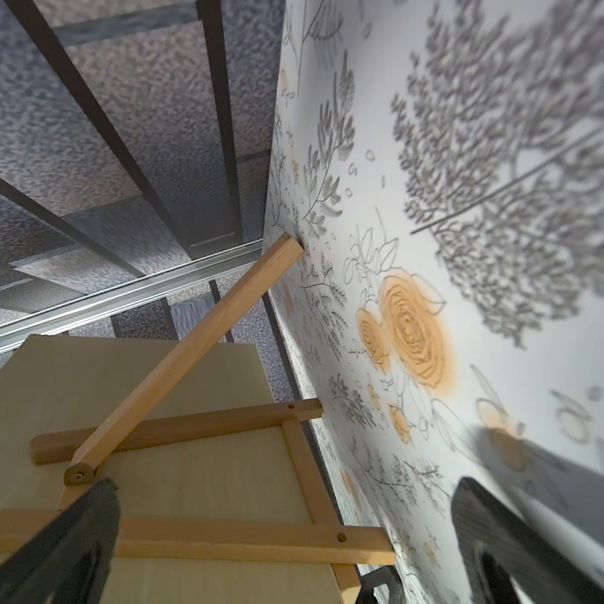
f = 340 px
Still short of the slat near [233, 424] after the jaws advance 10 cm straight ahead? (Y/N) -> Y.
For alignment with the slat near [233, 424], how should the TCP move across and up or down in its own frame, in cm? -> Move 5.0 cm to the left and 15.3 cm down.
